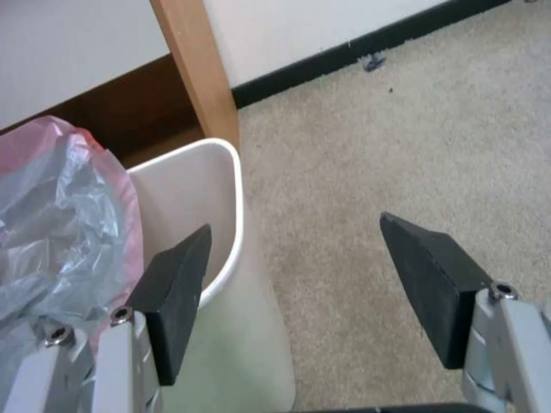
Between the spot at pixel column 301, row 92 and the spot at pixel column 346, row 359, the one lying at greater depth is the spot at pixel column 301, row 92.
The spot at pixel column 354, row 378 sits 0.416m from the camera.
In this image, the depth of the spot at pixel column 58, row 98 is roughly 0.449m.
